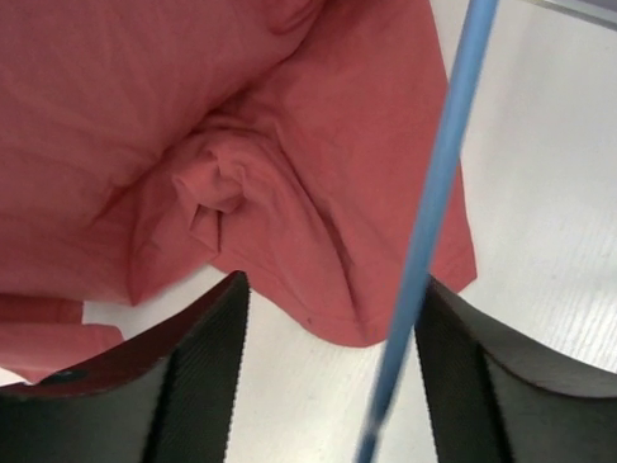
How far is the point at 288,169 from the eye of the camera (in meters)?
0.39

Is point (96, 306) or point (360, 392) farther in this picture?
point (96, 306)

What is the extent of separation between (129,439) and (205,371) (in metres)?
0.04

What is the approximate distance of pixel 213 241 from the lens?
0.42 m

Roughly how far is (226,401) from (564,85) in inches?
15.05

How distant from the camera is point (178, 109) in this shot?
354 millimetres

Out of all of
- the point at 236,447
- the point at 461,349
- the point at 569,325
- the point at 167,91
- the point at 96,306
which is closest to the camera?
the point at 461,349

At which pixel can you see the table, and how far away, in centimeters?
(553, 169), 37.8 centimeters

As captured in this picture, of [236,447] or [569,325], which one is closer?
[569,325]

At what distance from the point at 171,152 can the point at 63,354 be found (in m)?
0.17

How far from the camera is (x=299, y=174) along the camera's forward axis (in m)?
0.40

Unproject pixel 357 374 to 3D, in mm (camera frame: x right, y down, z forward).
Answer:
(38, 110, 386)

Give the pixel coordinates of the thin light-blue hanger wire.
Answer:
[451,143]

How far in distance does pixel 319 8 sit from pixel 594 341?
34.3 cm

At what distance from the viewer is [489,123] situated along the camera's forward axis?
1.300ft

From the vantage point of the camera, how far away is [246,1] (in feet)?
1.14

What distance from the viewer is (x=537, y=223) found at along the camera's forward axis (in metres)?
0.37

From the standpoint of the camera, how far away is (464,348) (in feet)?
0.31

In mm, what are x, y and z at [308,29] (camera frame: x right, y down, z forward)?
(0, -172, 420)
